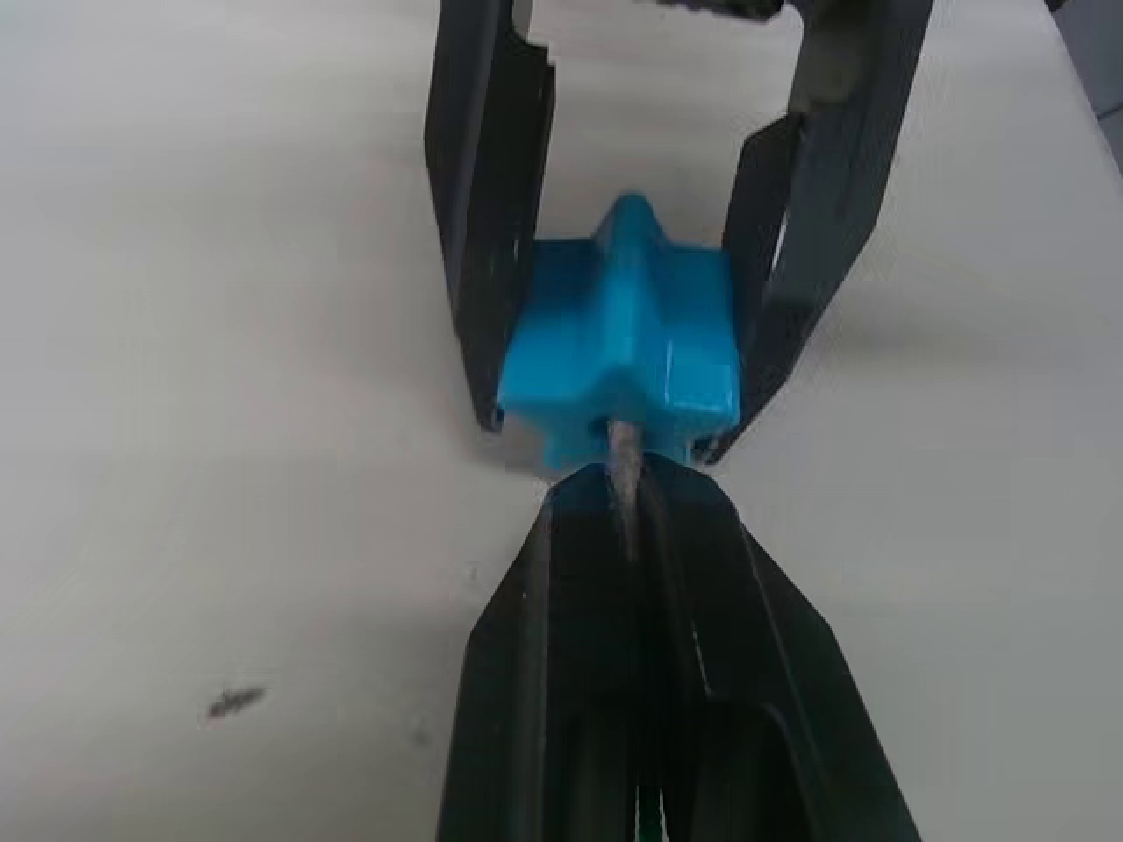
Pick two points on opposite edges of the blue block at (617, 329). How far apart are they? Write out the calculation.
Real size: about 3.1 cm
Endpoints: (513, 335), (739, 323)
Apparent size = sqrt((739 - 513)^2 + (335 - 323)^2) = 226 px
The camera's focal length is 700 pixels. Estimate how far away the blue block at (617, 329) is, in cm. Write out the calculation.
Distance = focal length * real size / apparent size = 700 * 3.1 / 226 = 9.6 cm
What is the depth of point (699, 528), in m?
0.074
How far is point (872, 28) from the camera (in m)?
0.081
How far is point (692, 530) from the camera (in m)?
0.073
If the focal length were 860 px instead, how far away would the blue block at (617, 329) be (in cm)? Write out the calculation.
Distance = focal length * real size / apparent size = 860 * 3.1 / 226 = 11.8 cm
